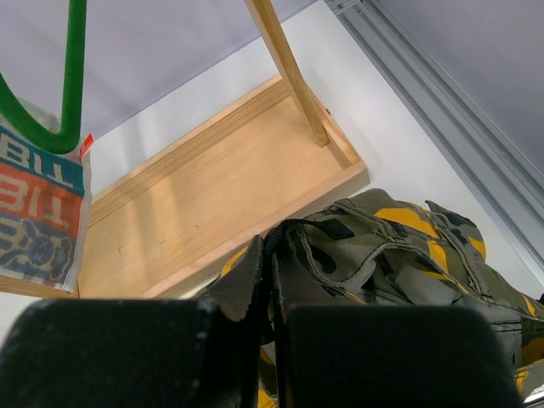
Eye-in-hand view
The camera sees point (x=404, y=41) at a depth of 58.1 centimetres.
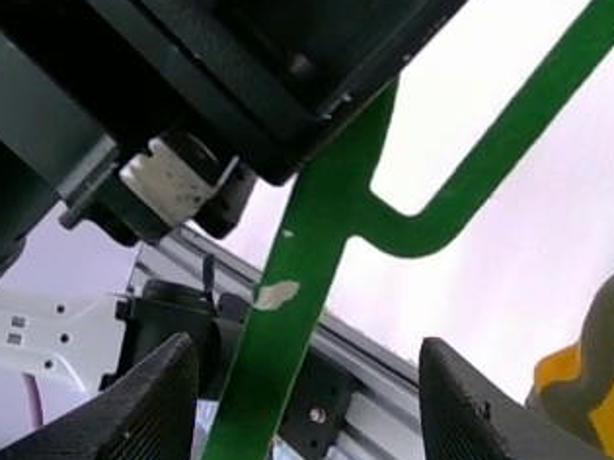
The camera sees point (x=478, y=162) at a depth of 12.8 centimetres.
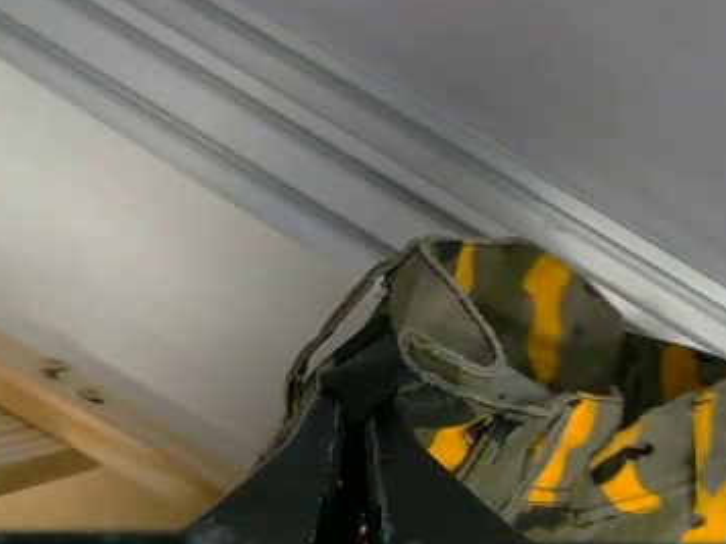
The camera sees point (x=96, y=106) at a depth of 41.8 centimetres.
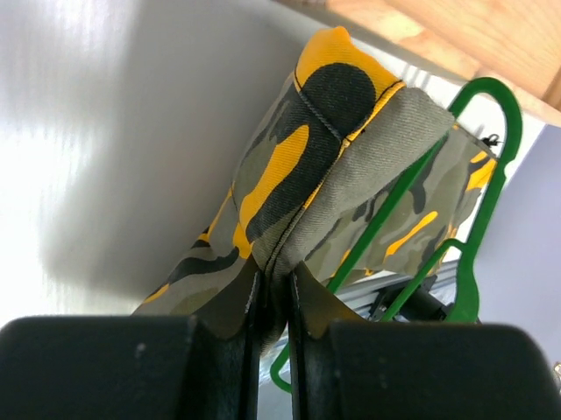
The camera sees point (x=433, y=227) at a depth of 43.7 centimetres.
